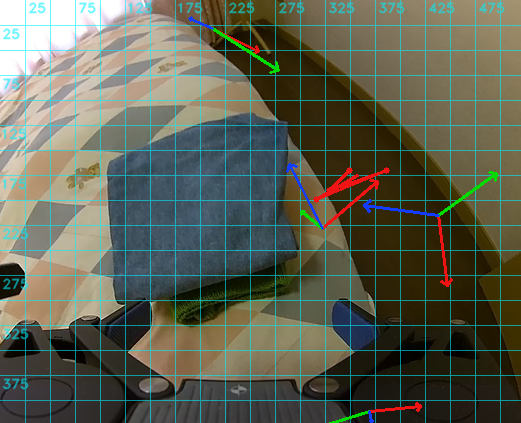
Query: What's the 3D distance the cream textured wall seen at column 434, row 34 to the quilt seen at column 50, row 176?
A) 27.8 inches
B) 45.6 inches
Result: B
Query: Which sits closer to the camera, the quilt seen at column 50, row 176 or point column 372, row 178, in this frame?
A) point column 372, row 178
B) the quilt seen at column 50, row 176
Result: B
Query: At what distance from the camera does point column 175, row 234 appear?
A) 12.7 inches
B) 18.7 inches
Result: A
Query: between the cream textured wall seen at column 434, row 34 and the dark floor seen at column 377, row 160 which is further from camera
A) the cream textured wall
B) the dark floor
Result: B
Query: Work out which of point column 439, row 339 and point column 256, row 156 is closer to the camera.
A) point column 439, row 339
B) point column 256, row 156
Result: A
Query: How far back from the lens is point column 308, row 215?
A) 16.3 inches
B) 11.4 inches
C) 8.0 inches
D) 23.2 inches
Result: A
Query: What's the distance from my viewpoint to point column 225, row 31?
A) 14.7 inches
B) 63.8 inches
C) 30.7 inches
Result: B
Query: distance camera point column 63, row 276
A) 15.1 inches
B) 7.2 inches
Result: A
